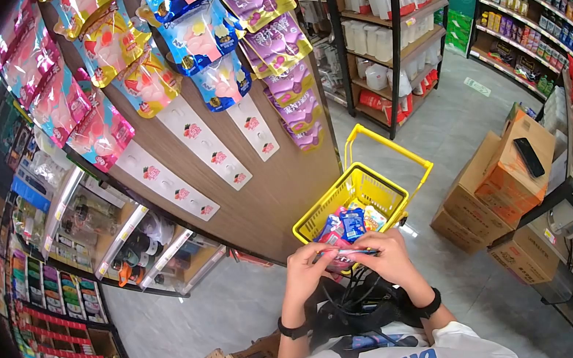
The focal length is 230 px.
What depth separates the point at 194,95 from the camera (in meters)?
0.377

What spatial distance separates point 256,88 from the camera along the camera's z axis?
1.521ft

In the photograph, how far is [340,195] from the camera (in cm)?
100.3

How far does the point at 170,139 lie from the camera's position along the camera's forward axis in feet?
1.327

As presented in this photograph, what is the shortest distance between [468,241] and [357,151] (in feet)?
3.036

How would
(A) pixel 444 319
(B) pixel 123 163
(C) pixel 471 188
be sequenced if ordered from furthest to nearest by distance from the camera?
(C) pixel 471 188 → (B) pixel 123 163 → (A) pixel 444 319

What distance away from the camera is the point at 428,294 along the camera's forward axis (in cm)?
28.7

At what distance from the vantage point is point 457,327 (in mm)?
242

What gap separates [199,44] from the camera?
0.890ft

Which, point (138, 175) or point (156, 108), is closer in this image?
point (156, 108)

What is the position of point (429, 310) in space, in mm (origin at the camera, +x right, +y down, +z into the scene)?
(237, 231, 280)

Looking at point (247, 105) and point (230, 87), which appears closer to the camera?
point (230, 87)

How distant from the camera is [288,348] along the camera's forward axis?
347 mm

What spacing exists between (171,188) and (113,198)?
697 millimetres

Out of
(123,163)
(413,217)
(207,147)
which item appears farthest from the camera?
(413,217)

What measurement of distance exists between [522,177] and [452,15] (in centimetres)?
220.8

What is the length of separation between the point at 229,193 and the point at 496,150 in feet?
3.668

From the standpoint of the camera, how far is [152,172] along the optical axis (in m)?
0.413

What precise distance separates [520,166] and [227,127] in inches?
35.07

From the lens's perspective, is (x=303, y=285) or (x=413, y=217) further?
(x=413, y=217)

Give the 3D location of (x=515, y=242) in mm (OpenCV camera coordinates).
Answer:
(1013, 300, 581)

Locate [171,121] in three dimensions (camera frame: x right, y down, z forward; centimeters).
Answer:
(-22.4, -10.9, 38.4)

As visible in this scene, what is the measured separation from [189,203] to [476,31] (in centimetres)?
293.0
